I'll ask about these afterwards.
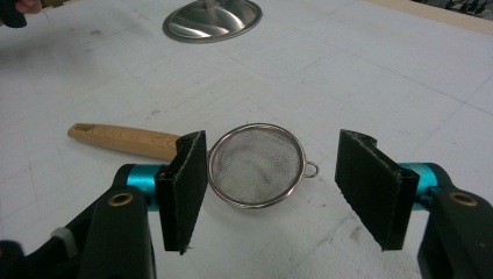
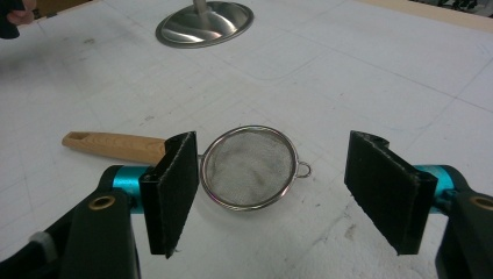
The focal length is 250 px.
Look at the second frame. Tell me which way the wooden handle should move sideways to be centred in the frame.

Right

